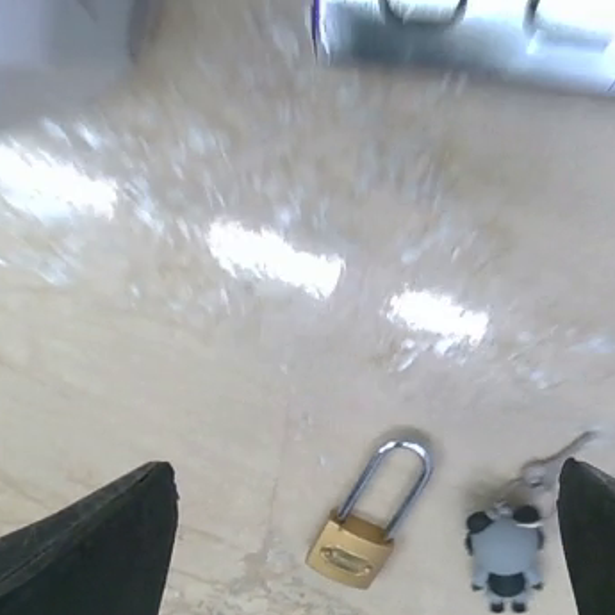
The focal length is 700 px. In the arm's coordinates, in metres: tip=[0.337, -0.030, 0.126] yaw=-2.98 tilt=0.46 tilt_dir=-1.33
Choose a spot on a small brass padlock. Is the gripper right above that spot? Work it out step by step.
Small brass padlock: at (352, 549)
Where the gripper would land: (382, 313)
Gap right in the picture ≈ -0.011 m
Gap up in the picture ≈ -0.100 m
Picture right, in the arm's axes = (cos(yaw), sin(yaw)) = (cos(-2.98), sin(-2.98)) = (-0.987, -0.161)
Picture up, in the arm's axes = (-sin(yaw), cos(yaw)) = (0.161, -0.987)
Move = gap right * picture right + gap up * picture up = -0.011 * (-0.987, -0.161) + (-0.100) * (0.161, -0.987) = (-0.005, 0.100) m
Target = tip + move = (0.337, -0.030) + (-0.005, 0.100) = (0.332, 0.070) m
Distance to move = sqrt((-0.005)^2 + 0.100^2) = 0.100 m
Lined up (within 0.02 m)? 0.100 >= 0.02, so no
